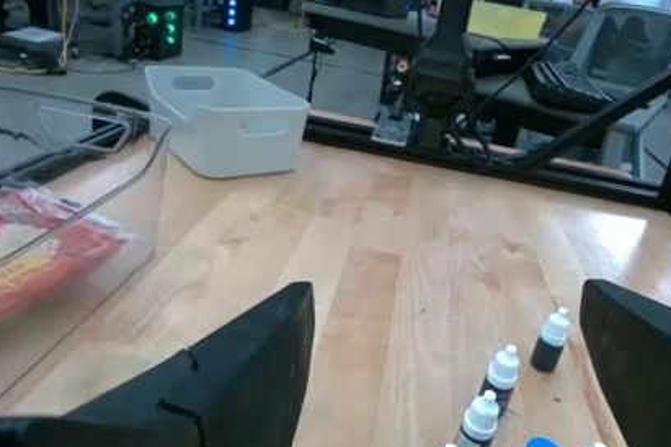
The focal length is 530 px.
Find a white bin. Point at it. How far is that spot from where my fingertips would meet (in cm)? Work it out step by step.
Where the fingertips would meet: pixel (446, 299), depth ≈ 11.0 cm
White bin: pixel (224, 115), depth ≈ 55.4 cm
Forward = object depth - fingertip depth = 55.4 - 11.0 = 44.4 cm
Right of the fingertips ≈ -19.2 cm
Down from the fingertips ≈ -11.5 cm
Straight-line distance = √(forward² + right² + down²) = √(44.4² + (-19.2)² + (-11.5)²) = 49.7 cm
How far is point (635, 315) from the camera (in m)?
0.086
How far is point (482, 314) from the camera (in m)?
0.438
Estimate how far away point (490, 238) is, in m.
0.574
